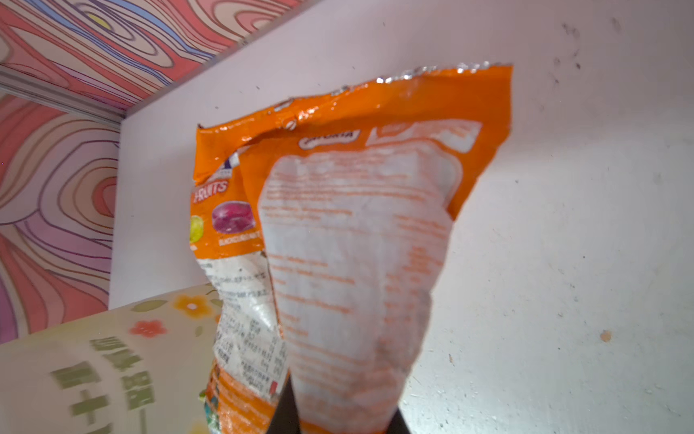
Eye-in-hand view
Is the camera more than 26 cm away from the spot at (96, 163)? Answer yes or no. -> yes
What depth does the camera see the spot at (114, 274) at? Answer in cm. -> 56.1 cm
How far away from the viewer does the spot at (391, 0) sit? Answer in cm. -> 30.6 cm
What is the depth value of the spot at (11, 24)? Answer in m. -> 0.395 m
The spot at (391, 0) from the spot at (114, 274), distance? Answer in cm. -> 70.1 cm
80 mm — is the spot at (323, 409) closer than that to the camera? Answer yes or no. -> yes
